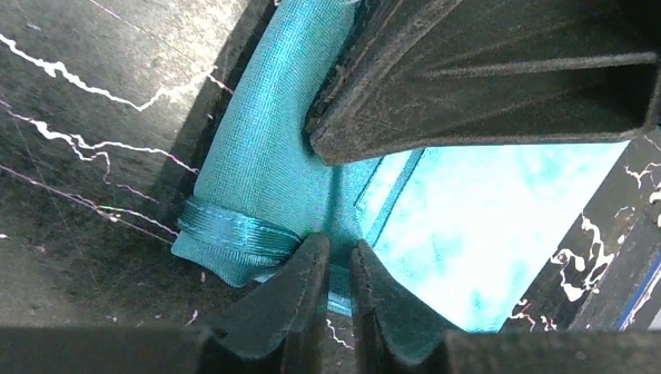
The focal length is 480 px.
**Question:** What's the length of the vector from the surface at [316, 149] to the surface at [210, 26] in centimeters?
**Answer:** 3.9 cm

**Question:** What's the length of the vector from the surface at [312, 121] to the surface at [283, 96] in centimeters?
**Answer:** 1.0 cm

**Question:** What's the length of the vector from the surface at [615, 278] to the surface at [432, 178] in centimeters?
**Answer:** 20.8 cm

